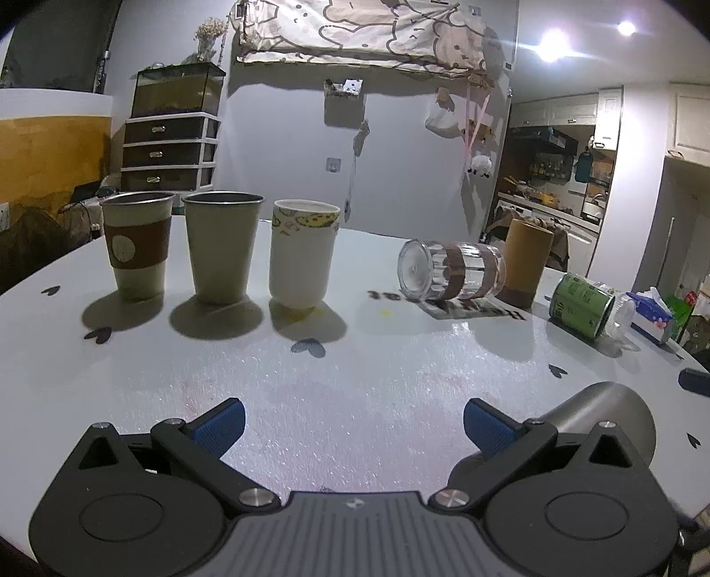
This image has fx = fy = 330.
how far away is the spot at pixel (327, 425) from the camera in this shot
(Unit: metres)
0.193 m.
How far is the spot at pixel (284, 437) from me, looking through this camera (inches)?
7.0 in.
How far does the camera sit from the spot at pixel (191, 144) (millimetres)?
869 mm.
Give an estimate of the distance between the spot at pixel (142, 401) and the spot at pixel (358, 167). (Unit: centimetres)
116.7 cm.
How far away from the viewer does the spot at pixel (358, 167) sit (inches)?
45.1 in.
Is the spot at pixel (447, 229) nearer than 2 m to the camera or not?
Yes.
